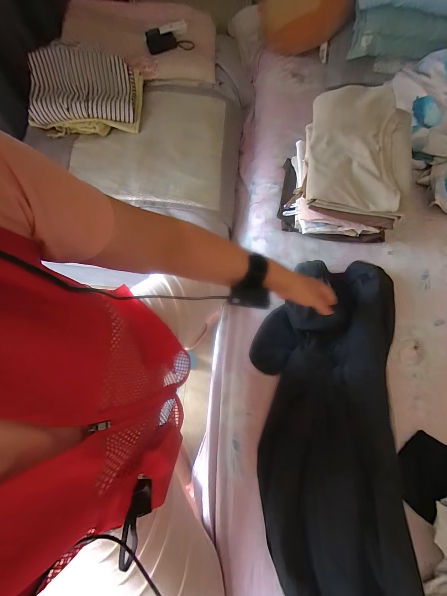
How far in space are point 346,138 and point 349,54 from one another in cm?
51.5

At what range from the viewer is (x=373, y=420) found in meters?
0.58

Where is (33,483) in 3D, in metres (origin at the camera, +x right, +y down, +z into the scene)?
(-0.162, 0.159, 0.219)

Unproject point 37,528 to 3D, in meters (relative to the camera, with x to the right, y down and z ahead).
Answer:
(-0.159, 0.197, 0.219)

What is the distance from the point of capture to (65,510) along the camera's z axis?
0.24m

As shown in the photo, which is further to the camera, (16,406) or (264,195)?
(264,195)

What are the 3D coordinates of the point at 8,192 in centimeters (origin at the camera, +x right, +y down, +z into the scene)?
(-16.2, -8.0, 19.3)

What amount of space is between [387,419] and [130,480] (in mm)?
536

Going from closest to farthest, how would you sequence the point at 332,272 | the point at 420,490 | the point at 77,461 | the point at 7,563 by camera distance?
1. the point at 7,563
2. the point at 77,461
3. the point at 420,490
4. the point at 332,272

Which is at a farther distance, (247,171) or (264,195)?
(247,171)

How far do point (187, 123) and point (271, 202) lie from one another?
42.2 cm

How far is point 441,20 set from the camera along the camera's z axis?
0.76m

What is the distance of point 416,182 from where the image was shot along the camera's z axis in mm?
782

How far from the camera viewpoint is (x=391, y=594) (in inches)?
16.47

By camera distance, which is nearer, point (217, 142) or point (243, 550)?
point (243, 550)

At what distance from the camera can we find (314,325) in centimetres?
59.3

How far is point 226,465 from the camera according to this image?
23.09 inches

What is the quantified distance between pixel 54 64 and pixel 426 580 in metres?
1.65

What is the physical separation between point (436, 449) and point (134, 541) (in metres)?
0.61

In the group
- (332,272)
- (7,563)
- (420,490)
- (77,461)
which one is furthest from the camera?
(332,272)

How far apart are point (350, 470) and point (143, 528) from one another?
42.8 centimetres

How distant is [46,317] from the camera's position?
24.4cm

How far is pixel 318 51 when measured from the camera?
93.4 centimetres
